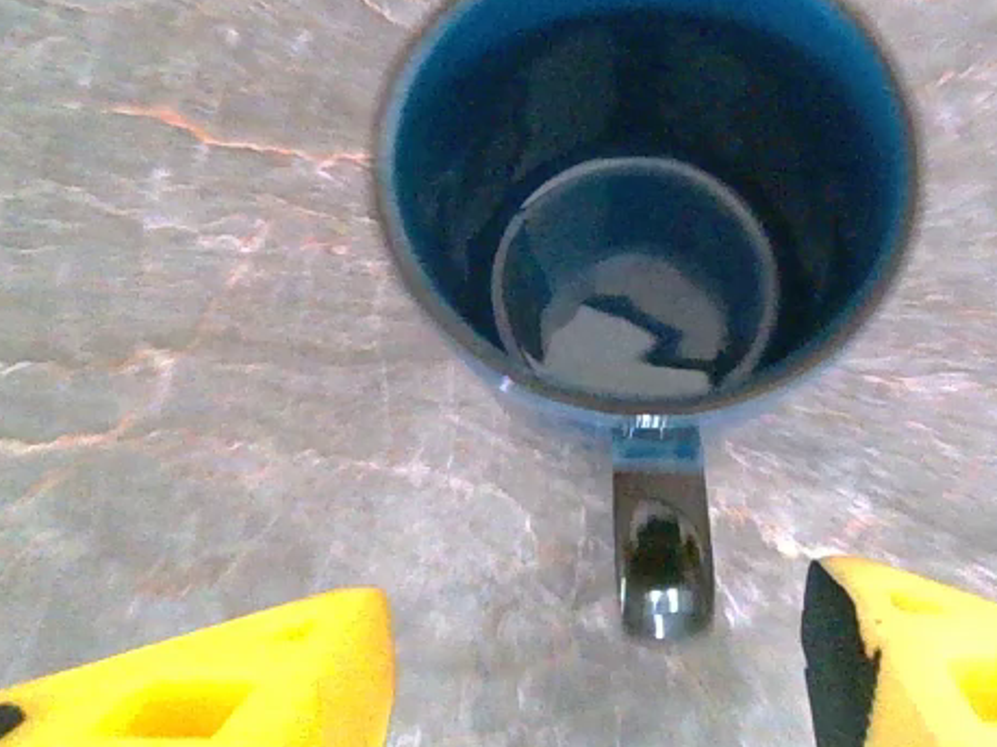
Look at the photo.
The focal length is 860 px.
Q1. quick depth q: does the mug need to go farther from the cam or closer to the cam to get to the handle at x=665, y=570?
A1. closer

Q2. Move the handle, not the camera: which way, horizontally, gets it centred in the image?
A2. left

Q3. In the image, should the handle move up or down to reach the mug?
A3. up

